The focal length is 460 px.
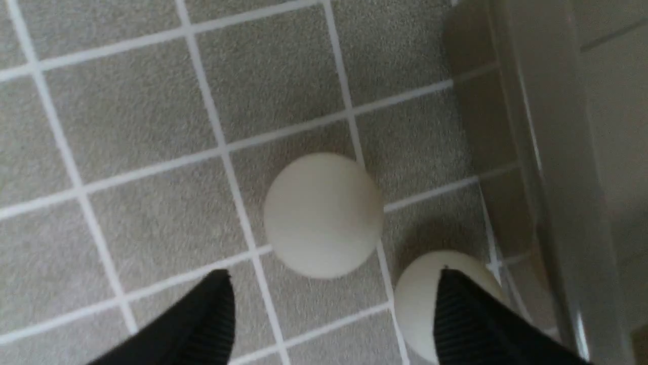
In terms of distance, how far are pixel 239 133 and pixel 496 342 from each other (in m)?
0.107

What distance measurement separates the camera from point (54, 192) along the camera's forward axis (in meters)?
0.147

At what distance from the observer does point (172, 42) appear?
5.82 inches

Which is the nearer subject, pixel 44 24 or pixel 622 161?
pixel 44 24

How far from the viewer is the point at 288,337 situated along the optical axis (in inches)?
6.91

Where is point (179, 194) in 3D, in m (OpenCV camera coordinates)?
(-0.050, 0.002, 0.157)

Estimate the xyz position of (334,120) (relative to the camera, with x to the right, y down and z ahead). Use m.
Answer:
(0.003, -0.024, 0.165)

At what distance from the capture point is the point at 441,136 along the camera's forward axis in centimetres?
17.6

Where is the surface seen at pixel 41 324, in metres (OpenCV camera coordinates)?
(-0.095, 0.045, 0.153)

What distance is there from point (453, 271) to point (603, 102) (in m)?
0.123

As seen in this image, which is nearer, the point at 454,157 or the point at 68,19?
the point at 68,19

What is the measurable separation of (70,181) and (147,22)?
5.6cm

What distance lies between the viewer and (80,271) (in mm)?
153

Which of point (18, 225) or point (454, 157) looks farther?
point (454, 157)

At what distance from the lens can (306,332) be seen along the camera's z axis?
6.96 inches

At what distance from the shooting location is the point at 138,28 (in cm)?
14.5

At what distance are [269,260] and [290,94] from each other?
6.1 cm

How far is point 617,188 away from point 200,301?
0.181 m

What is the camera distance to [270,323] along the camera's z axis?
0.173 m

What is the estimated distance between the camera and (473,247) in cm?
18.9

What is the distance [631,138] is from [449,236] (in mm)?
88
